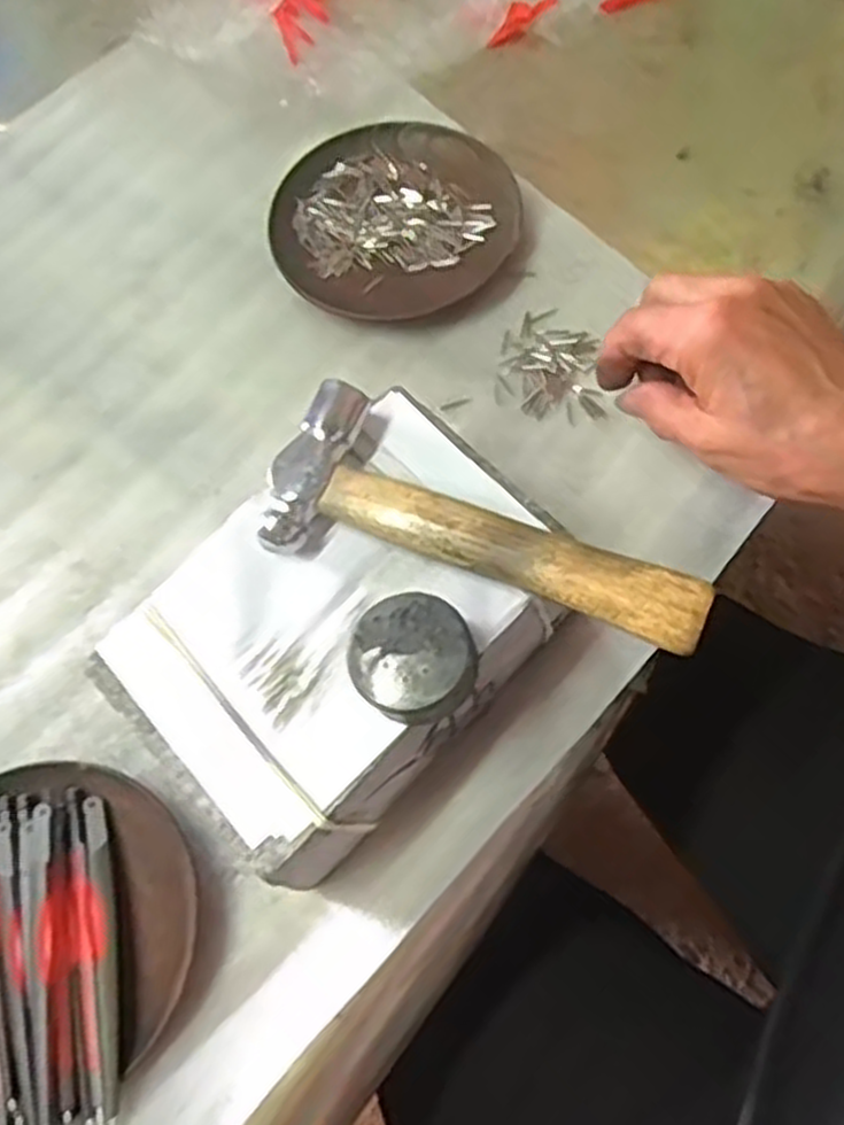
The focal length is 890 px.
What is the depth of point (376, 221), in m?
0.412
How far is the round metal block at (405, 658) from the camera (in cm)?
27.8
